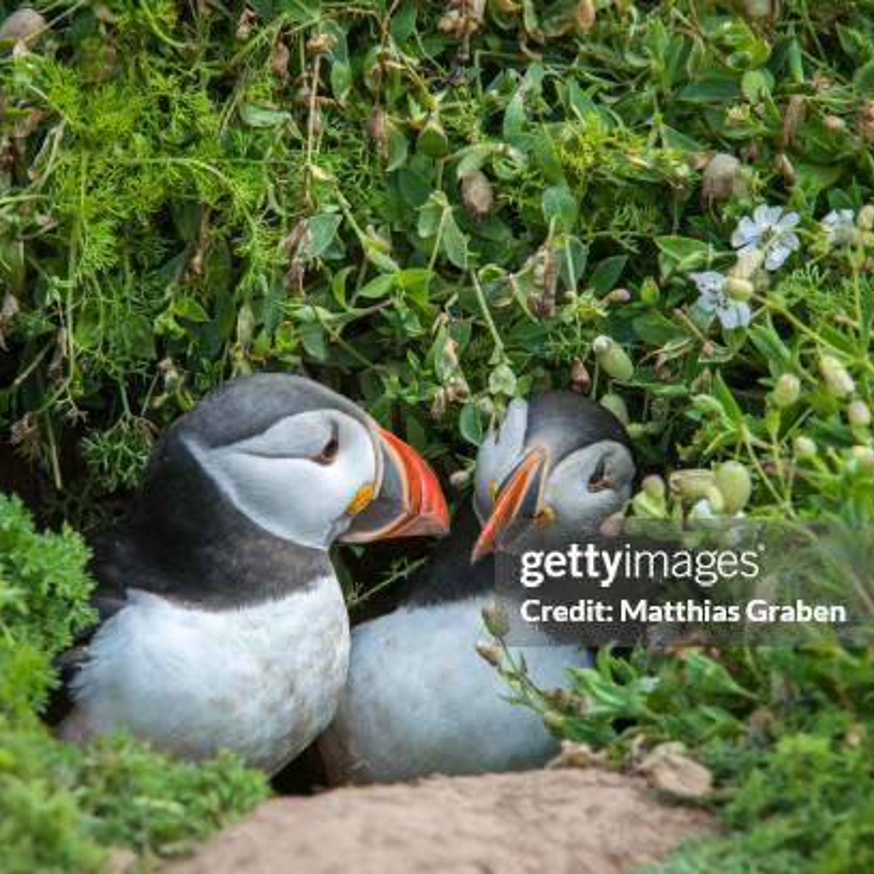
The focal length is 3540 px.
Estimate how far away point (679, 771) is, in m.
6.05
